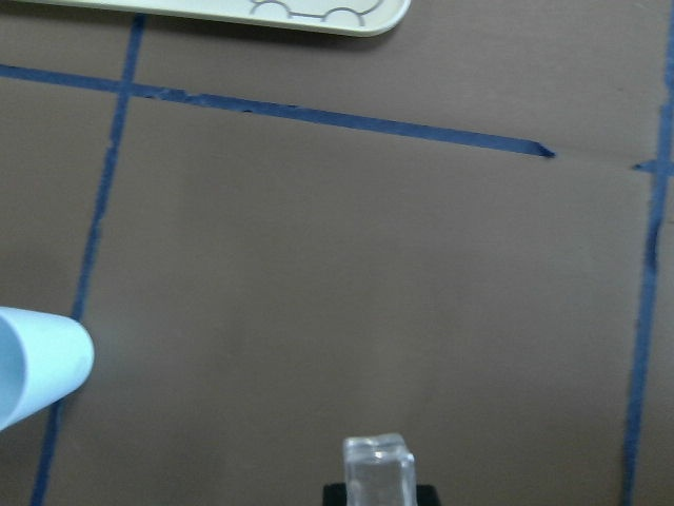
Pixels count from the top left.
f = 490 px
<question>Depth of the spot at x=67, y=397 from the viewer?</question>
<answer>35 cm</answer>
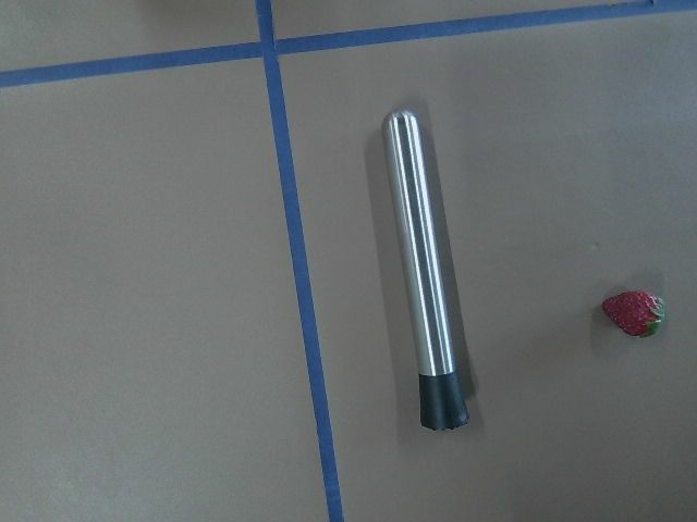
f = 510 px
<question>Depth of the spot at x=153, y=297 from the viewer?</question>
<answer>33 cm</answer>
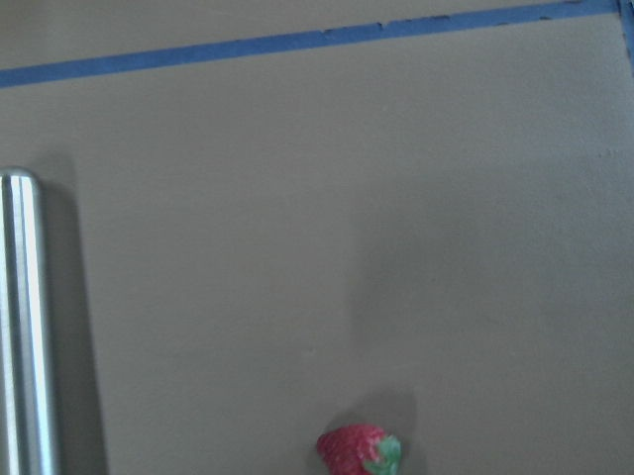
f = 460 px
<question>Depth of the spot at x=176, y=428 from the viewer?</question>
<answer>22 cm</answer>
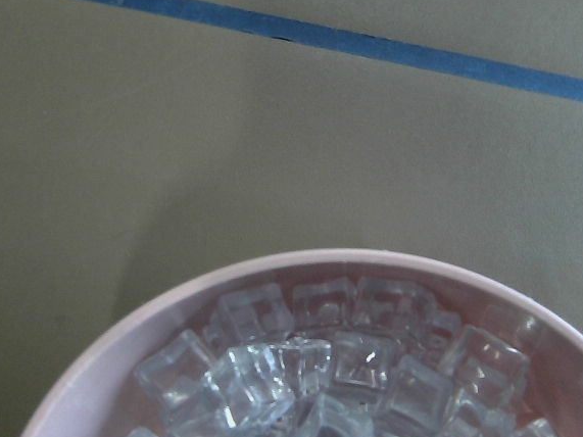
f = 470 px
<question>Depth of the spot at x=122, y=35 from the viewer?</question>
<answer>22 cm</answer>
